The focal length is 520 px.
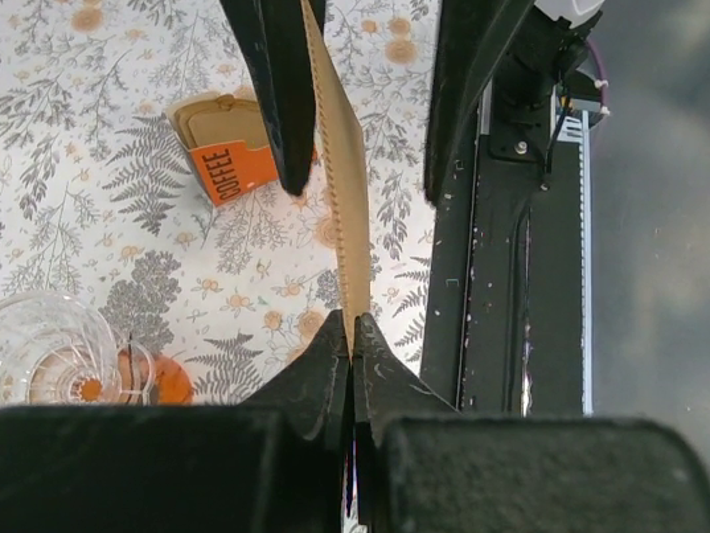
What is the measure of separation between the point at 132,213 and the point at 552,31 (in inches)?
18.60

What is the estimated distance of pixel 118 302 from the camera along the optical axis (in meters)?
0.533

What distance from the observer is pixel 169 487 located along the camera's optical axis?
31 millimetres

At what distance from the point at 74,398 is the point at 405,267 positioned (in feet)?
1.075

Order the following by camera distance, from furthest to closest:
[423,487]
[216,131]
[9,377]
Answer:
[216,131] → [9,377] → [423,487]

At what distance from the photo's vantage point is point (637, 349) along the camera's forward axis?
20.75 inches

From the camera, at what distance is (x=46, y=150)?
59.0cm

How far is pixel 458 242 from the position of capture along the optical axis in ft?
1.866

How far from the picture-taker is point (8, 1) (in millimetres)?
661

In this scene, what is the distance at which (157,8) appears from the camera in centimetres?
66.3

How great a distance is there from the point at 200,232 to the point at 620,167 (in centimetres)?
48.9

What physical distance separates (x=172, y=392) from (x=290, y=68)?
0.403 m

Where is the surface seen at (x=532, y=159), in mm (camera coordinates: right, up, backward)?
(205, 124, -592)

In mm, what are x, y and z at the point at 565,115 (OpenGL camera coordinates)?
(250, 180, -607)

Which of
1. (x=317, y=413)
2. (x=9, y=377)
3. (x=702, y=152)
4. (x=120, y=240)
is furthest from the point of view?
(x=702, y=152)

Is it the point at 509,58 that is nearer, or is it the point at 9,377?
the point at 9,377

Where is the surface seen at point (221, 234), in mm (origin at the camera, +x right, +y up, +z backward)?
(-145, 35, -560)

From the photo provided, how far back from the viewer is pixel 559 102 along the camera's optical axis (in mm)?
628

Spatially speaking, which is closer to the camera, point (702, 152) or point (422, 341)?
point (422, 341)

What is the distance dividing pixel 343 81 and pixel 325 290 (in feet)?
0.881

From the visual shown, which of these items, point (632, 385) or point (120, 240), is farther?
point (120, 240)

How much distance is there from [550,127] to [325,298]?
1.100 ft

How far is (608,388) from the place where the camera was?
1.685 feet
